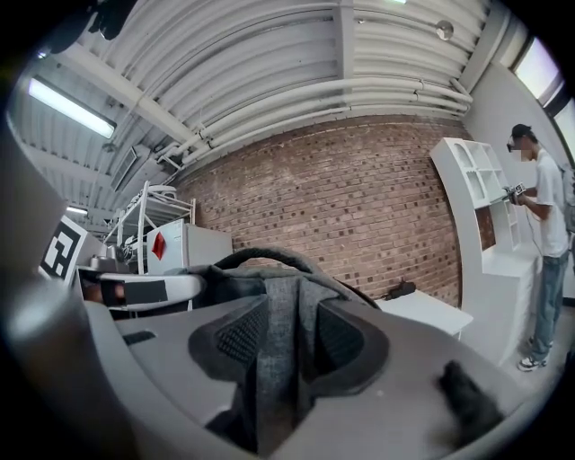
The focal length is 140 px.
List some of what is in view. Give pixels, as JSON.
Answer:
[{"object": "flat grey strap", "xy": [274, 360]}]

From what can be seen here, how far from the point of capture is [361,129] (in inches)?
44.59

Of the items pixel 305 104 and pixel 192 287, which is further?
pixel 305 104

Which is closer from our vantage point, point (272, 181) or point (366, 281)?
point (366, 281)

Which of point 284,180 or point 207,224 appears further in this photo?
point 207,224

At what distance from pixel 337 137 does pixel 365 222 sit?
35.34 inches

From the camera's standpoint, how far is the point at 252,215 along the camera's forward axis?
50.48 inches

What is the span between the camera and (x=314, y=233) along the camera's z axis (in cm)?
112.0

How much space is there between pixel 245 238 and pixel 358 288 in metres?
1.099

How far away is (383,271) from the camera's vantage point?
3.108 ft

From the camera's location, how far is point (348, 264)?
1024mm

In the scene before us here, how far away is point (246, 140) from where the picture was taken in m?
1.391

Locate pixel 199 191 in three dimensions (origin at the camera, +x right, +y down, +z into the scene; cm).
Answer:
(-116.6, -49.4, 152.6)

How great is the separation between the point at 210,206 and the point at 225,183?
318mm

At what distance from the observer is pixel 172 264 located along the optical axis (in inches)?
27.13

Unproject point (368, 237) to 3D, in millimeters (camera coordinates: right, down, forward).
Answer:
(635, 61, 1011)

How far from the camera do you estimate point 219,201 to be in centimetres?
141.3

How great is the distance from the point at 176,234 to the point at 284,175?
3.345ft
